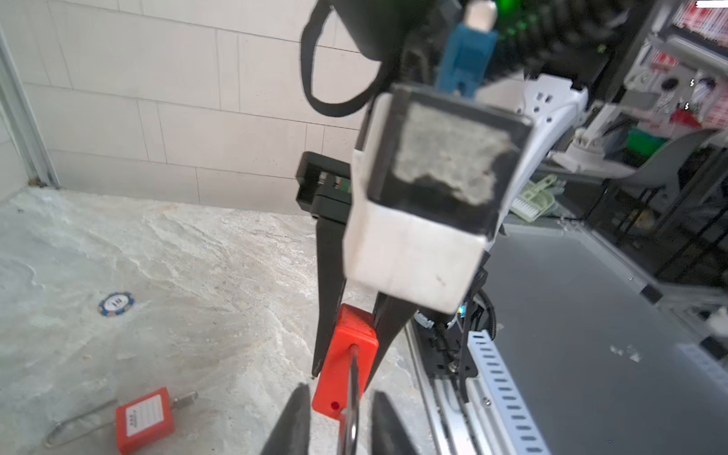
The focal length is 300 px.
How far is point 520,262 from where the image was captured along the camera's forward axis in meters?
0.661

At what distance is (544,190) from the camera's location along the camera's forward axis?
2.921ft

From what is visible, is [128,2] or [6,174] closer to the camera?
[128,2]

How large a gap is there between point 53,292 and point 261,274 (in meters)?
0.283

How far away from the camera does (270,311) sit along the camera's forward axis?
1.424ft

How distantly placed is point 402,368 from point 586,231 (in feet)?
2.314

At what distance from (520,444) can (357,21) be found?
16.93 inches

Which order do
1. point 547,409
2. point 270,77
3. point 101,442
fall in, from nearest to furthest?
1. point 101,442
2. point 547,409
3. point 270,77

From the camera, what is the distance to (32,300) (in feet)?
1.189

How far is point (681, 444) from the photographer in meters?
0.407

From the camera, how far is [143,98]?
0.551 metres

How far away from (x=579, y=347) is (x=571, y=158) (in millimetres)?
904

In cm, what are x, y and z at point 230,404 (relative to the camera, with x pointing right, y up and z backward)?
(-15.0, -18.6, -32.3)

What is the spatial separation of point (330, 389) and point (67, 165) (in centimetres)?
80.0

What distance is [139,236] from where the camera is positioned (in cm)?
49.8

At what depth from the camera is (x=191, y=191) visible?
0.665 m

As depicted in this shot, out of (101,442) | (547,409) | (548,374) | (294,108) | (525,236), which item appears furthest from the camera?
(525,236)

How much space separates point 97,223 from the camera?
50.2 cm

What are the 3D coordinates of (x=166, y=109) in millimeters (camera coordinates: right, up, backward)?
(-397, 221, -568)

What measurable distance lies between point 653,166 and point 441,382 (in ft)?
4.779

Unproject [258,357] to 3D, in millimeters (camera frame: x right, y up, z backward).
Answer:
(-137, -156, -373)

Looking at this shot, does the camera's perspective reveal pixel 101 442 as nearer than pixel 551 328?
Yes

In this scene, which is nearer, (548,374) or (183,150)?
(548,374)
